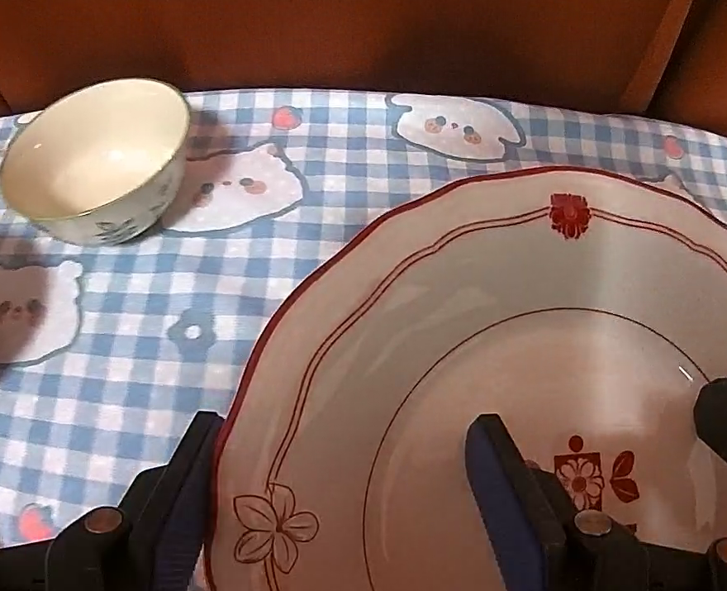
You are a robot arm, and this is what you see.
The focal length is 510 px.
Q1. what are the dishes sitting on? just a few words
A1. blue and white checked cloth with cartoon animals

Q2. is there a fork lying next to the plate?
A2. no, there's no fork in view.

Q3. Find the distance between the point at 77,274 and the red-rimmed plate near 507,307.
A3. 275 millimeters

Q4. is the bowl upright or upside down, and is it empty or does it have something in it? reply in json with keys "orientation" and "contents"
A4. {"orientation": "upright", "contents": "empty"}

